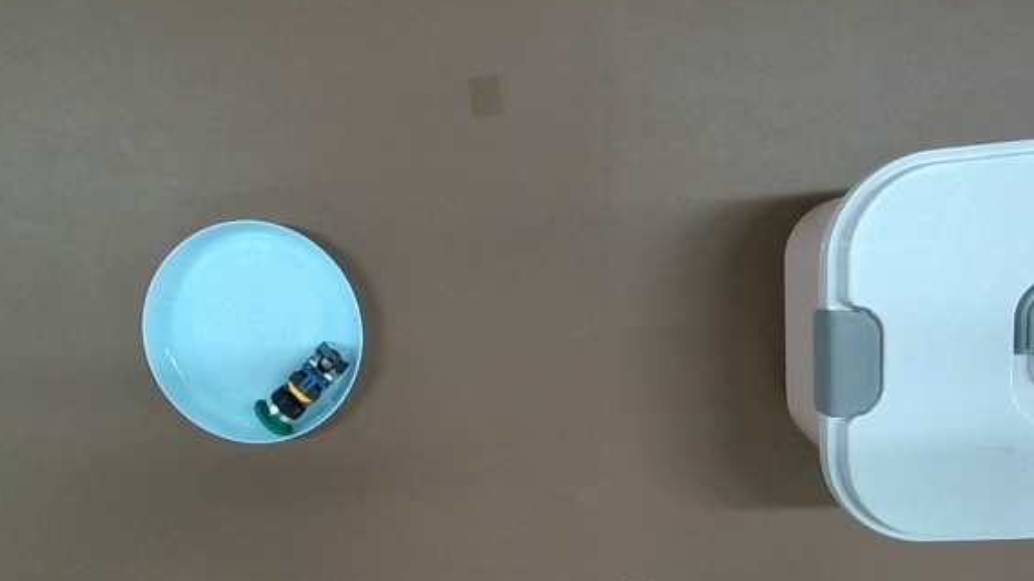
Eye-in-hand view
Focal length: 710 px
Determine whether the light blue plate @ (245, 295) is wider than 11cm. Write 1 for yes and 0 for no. 1
